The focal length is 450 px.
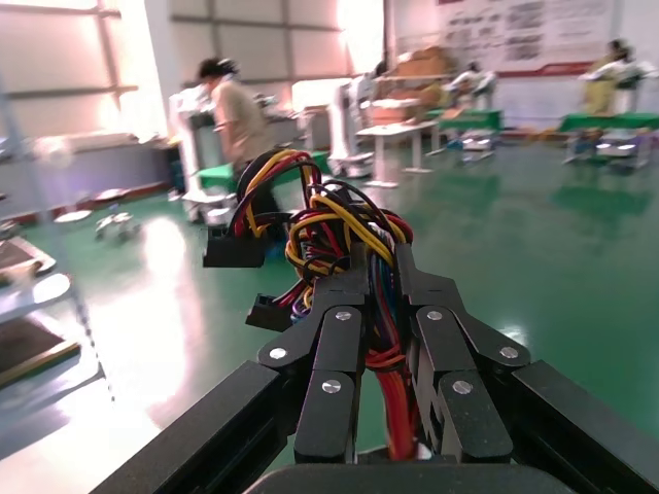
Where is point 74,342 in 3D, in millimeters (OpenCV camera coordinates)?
(-1042, 391, 1879)

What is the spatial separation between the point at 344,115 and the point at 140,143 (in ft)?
10.192

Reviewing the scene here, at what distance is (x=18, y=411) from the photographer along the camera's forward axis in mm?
1578

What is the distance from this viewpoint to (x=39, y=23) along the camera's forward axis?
18.646 ft

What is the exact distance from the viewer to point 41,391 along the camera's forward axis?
1664 millimetres

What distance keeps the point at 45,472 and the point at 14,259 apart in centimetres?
117.0

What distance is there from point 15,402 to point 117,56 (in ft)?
19.842

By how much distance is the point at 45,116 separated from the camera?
5943 mm

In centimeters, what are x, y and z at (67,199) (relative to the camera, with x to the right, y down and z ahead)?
(-352.3, -64.5, 620.6)

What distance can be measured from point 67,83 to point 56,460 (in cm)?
637.0

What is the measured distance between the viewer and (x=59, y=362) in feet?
5.958

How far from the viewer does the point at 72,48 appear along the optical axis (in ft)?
19.642

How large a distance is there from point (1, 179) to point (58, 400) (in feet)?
16.160

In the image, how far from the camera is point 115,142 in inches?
258.23

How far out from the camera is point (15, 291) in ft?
5.423

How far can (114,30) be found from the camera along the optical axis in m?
6.300

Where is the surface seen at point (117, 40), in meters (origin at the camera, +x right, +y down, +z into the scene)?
(-2.920, -2.860, 6.354)
